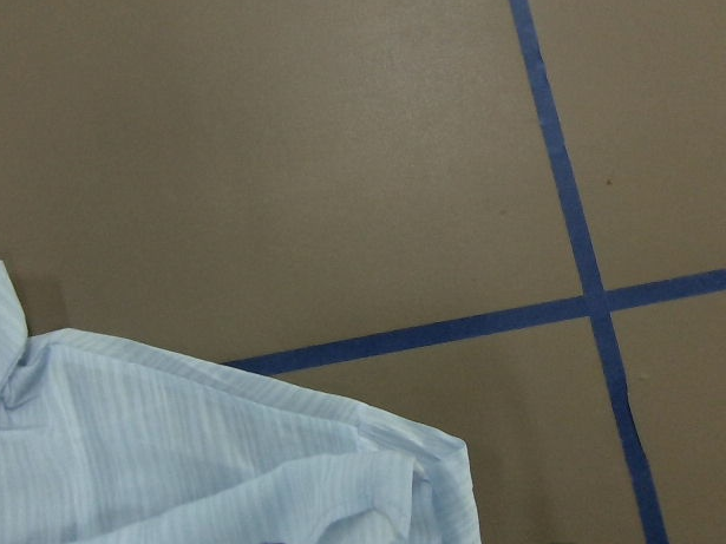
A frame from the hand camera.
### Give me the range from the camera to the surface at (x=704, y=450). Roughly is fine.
24 centimetres.

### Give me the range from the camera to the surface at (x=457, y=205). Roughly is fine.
27 centimetres.

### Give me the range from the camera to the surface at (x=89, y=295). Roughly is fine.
26 centimetres.

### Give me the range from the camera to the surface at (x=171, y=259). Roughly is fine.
26 centimetres.

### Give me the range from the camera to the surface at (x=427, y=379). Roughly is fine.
25 centimetres.

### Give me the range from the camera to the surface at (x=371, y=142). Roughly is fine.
27 centimetres.

